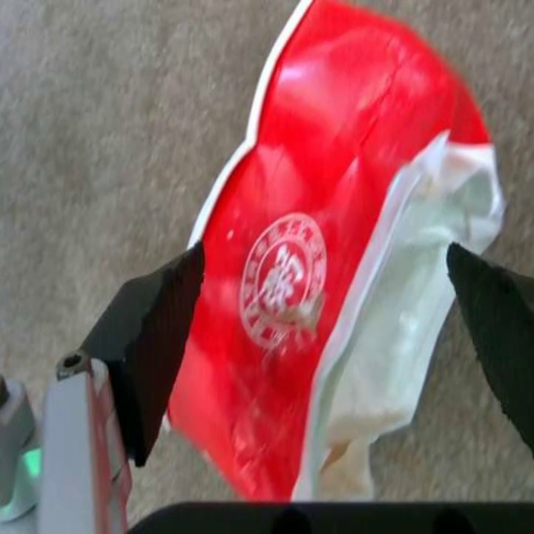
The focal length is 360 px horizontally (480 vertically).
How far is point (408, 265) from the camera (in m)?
0.123
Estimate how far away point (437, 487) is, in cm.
13.7
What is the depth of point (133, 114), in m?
0.208
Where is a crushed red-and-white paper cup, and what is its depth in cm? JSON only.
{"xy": [361, 169], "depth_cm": 11.8}
